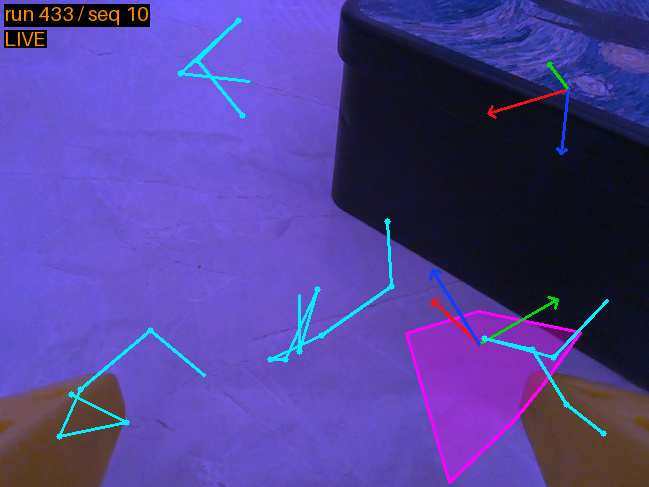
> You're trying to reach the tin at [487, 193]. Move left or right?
right
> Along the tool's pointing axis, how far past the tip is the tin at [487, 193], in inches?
around 2.1 in
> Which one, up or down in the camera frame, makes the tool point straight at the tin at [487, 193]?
up
